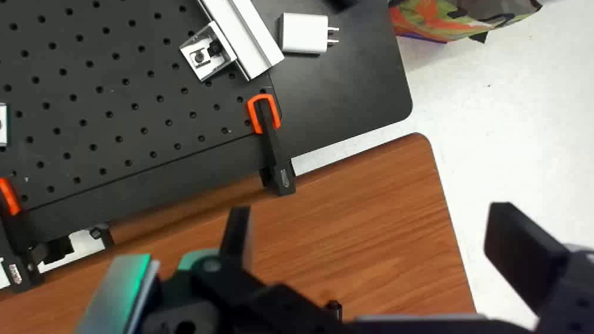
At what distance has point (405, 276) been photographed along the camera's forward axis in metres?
0.512

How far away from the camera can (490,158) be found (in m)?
1.467

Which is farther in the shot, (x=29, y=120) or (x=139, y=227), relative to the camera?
(x=139, y=227)

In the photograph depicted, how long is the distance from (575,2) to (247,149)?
4.903 feet

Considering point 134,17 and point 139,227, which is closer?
point 134,17

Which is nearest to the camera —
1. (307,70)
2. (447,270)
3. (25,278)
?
(25,278)

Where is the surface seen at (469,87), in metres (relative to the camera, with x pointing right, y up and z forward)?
(0.565, 0.261, 1.424)

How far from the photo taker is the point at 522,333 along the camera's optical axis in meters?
0.087

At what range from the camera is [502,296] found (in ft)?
4.997

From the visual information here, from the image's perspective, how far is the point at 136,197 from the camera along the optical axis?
449mm

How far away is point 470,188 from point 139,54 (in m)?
1.289

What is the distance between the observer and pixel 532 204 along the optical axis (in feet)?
4.972

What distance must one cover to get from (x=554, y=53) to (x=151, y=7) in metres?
1.469

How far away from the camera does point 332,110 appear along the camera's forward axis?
0.487 m

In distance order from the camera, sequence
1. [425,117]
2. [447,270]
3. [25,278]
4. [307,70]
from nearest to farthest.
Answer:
[25,278]
[307,70]
[447,270]
[425,117]

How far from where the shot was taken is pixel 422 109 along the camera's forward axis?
1.403 metres

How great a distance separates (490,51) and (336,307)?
123.2cm

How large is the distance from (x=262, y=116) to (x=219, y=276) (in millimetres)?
347

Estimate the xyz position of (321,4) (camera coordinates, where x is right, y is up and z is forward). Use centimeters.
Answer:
(2.6, 17.5, 46.8)

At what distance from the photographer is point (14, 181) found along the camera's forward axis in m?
0.412

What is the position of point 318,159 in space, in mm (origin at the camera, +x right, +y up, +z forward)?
(53, 19, 1065)

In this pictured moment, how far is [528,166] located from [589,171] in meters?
0.249

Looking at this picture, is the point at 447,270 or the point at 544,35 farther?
the point at 544,35
